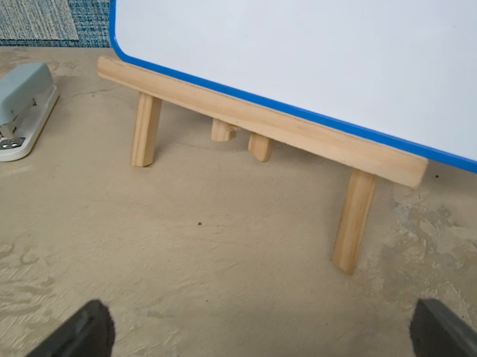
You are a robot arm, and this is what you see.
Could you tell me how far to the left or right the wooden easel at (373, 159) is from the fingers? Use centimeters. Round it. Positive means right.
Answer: +6
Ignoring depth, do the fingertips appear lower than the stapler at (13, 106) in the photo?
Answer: yes
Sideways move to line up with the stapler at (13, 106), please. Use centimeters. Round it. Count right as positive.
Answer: -21
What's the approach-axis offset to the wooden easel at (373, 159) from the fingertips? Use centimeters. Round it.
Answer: 8
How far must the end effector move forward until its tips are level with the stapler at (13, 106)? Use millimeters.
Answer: 191
